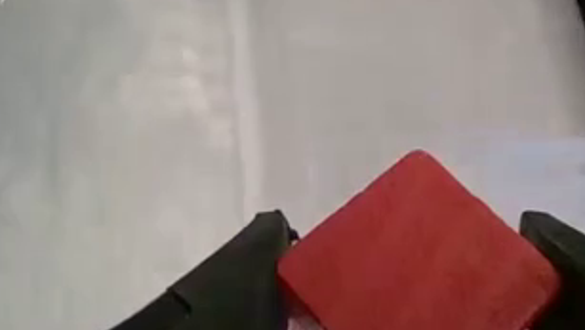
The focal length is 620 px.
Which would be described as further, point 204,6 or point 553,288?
point 204,6

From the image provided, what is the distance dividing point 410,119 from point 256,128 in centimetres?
7.1

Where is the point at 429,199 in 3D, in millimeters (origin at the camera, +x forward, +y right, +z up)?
(95, 21, -5)

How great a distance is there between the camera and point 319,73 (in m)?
0.282

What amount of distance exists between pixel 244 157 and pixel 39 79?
0.289 ft

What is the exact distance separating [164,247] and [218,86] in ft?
0.242

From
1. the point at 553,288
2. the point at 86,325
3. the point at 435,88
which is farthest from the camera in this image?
the point at 435,88

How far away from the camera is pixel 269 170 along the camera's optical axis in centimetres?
25.7

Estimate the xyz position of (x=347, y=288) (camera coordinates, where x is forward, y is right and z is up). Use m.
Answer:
(0.092, 0.008, -0.018)

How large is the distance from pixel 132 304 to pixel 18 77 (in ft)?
0.339

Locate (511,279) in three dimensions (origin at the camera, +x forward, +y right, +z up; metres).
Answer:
(0.090, 0.032, -0.017)

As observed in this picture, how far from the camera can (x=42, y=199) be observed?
235 mm

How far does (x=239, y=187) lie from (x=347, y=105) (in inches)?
2.51

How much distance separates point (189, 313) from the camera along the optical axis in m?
0.070

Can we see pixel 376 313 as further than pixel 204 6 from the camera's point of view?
No

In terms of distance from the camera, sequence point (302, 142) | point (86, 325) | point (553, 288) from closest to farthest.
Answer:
point (553, 288) → point (86, 325) → point (302, 142)

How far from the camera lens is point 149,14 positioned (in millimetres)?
278

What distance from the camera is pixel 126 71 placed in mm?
264

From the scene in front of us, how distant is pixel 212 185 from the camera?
24.9 centimetres

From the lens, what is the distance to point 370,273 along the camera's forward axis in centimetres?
9.2

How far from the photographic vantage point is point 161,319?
2.75 inches

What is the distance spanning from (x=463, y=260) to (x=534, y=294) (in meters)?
0.011

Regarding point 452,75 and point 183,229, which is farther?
point 452,75
